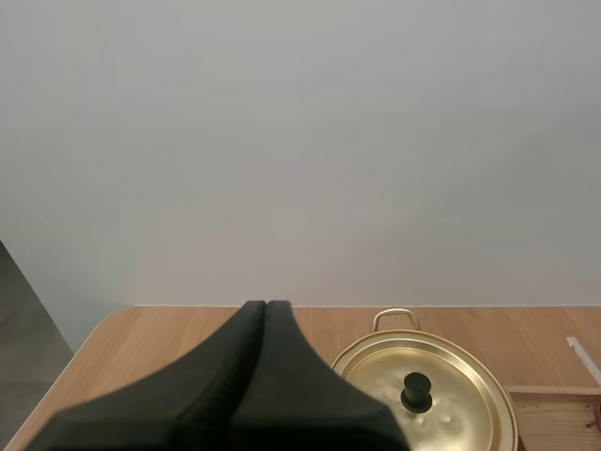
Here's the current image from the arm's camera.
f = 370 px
Which way the black knob moves to reach the tray at [554, 413], left or right in the image: right.
from the camera's view, the tray at [554, 413] is, relative to the lid, on the right.
